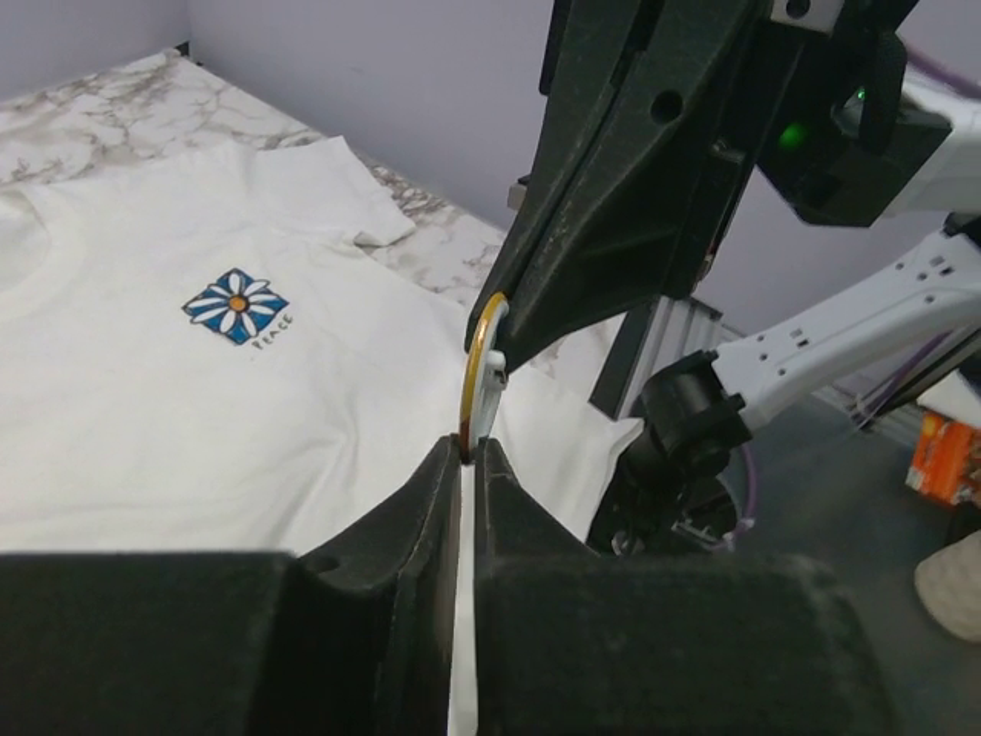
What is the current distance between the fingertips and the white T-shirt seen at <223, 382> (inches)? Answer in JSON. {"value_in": 16.8}
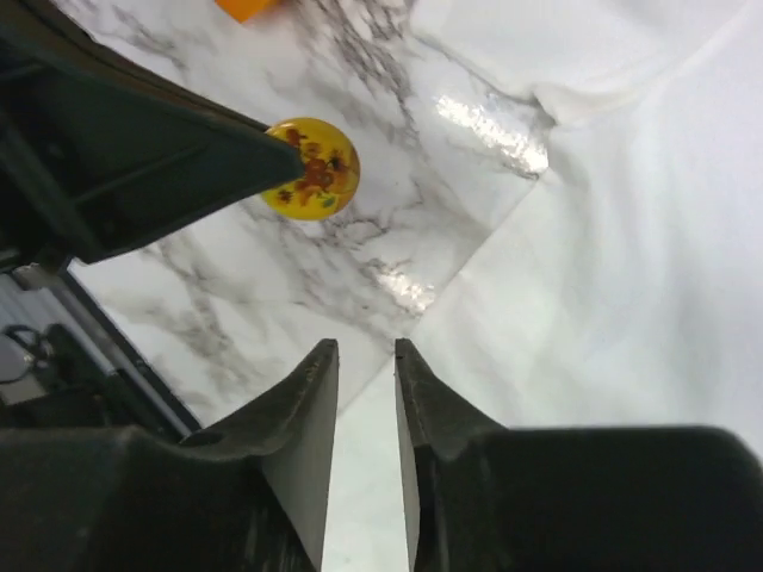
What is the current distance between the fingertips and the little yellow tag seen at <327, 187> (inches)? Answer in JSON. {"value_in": 3.0}
